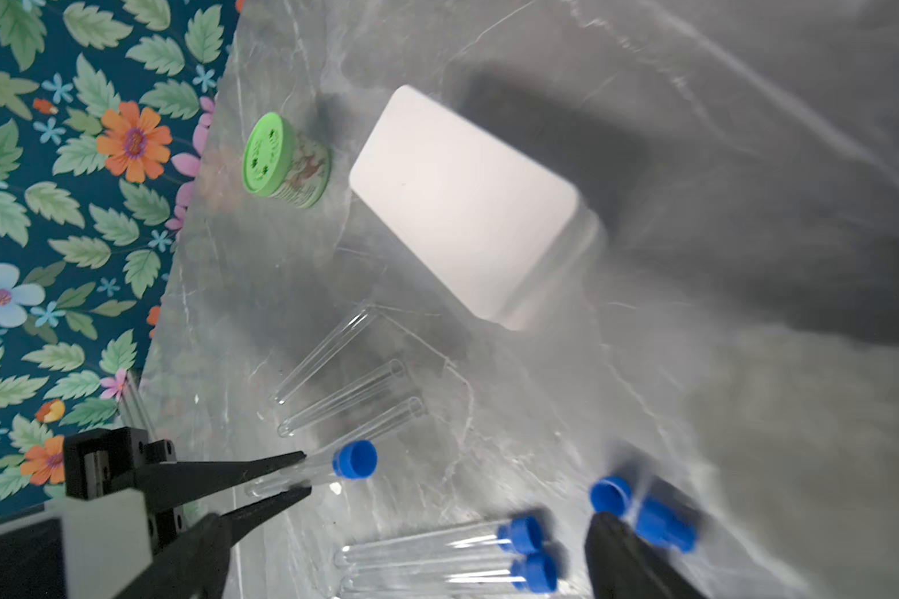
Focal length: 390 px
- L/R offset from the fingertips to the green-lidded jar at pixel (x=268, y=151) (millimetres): left by 114
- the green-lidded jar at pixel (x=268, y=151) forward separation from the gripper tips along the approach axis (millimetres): 297
